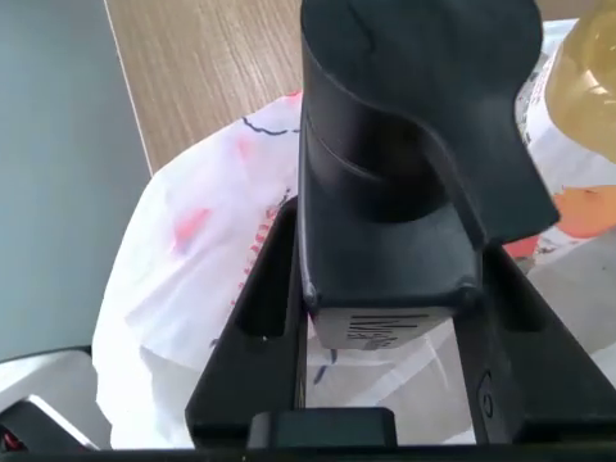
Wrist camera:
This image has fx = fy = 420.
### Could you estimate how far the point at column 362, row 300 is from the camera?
roughly 8.0 cm

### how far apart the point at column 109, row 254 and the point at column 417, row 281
roughly 99.9 cm

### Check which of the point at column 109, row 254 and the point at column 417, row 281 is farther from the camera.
the point at column 109, row 254

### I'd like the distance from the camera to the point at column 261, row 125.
roughly 17.7 cm

